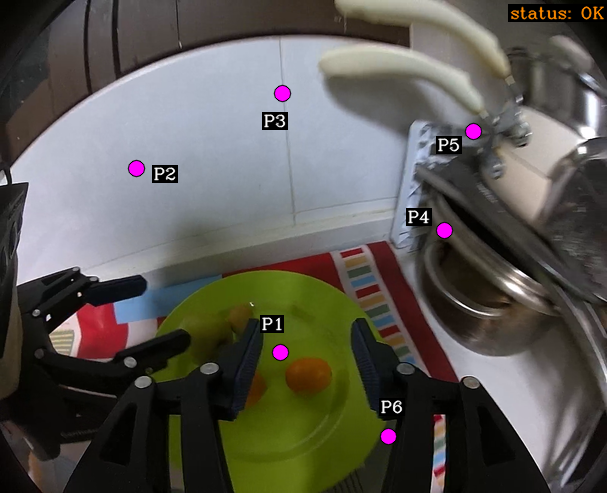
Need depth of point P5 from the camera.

18.6 cm

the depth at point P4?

16.1 cm

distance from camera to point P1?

19.7 cm

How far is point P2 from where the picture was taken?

16.4 cm

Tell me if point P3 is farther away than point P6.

Yes

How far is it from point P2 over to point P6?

32.2 cm

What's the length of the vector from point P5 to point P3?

21.3 cm

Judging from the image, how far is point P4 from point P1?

17.4 cm

